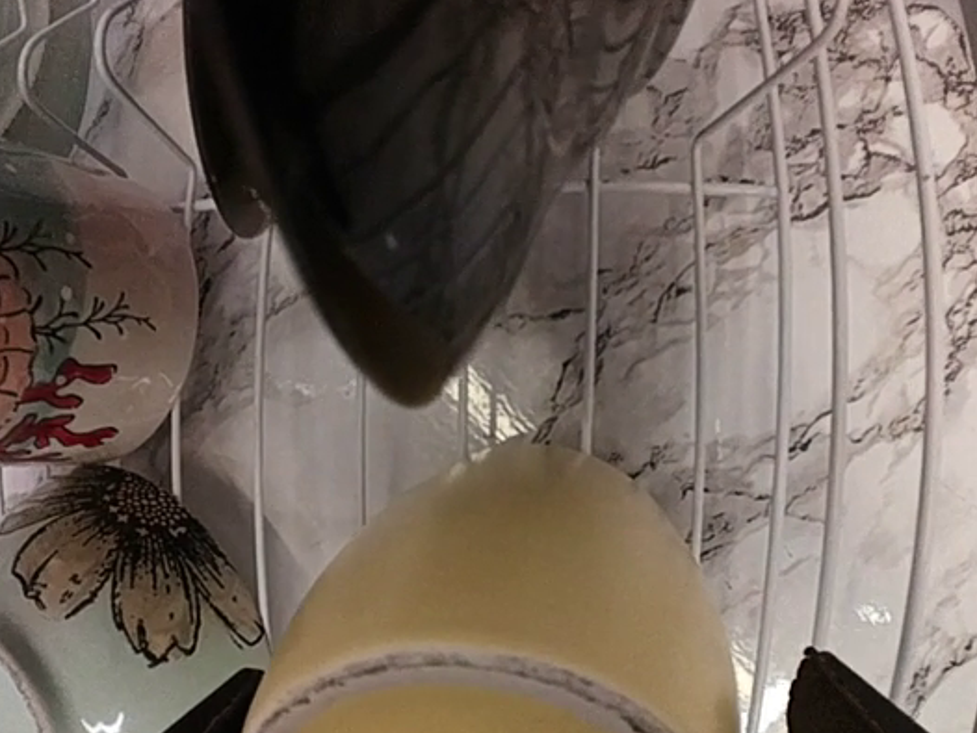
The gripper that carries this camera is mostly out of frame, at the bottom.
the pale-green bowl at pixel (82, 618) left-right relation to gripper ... left
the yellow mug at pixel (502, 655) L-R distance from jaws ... 0.3 centimetres left
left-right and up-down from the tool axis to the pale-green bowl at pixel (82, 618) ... 11.1 centimetres left, 2.1 centimetres down
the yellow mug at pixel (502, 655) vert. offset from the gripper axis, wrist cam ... 3.6 centimetres up
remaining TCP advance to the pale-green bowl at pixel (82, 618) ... 2.7 centimetres
